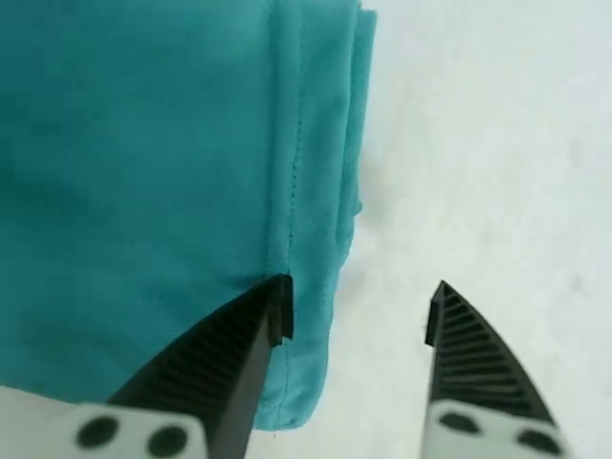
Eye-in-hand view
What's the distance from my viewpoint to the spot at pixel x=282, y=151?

Roughly 126 millimeters.

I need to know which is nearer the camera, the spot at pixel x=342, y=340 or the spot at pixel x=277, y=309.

The spot at pixel x=277, y=309.

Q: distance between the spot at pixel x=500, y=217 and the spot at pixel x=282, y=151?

Roughly 75 millimeters.

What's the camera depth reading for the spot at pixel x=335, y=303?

Roughly 157 millimeters.

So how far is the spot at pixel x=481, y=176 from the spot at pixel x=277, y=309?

Roughly 76 millimeters.

